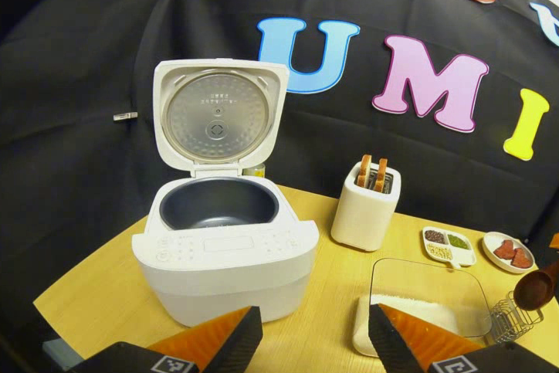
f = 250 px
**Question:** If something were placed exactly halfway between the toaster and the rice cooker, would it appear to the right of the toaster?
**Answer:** No.

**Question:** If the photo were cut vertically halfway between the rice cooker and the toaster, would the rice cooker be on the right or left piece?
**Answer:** Left.

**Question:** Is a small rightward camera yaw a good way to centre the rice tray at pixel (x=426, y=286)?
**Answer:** Yes.

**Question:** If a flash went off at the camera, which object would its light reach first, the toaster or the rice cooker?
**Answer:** The rice cooker.

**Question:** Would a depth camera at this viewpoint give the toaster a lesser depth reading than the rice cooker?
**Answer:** No.

